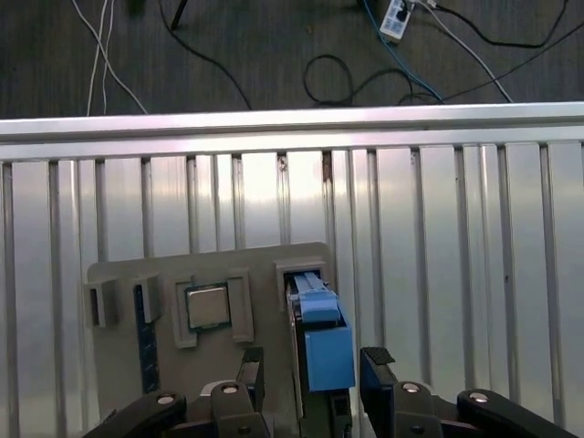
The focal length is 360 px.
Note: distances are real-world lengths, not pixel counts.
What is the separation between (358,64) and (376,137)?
0.973 m

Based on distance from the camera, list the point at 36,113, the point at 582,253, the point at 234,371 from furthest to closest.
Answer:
the point at 36,113, the point at 582,253, the point at 234,371

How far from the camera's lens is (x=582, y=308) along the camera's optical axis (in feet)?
1.067

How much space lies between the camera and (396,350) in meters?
0.319

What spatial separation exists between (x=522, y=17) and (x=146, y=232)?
1458mm

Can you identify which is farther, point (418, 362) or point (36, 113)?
point (36, 113)

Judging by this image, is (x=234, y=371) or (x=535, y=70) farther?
(x=535, y=70)

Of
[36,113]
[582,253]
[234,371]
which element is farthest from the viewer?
[36,113]

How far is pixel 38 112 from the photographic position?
45.35 inches

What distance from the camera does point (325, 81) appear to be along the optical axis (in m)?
1.175

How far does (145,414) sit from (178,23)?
51.93 inches

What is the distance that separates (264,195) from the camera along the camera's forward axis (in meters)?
0.319

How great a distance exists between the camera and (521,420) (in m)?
0.096

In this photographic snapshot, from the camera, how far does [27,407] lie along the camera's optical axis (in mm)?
308

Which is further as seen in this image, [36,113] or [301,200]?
[36,113]

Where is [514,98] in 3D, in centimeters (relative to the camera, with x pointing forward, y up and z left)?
(120.0, 41.9, -75.2)

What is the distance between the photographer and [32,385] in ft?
1.012

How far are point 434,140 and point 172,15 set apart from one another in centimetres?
115.6

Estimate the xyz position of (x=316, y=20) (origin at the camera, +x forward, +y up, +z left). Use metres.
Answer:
(1.174, 0.662, -0.086)

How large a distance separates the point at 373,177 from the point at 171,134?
7.26 inches

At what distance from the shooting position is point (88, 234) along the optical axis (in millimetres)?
314

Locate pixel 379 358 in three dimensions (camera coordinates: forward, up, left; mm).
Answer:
(137, -51, -34)

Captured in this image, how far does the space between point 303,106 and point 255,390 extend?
44.91 inches
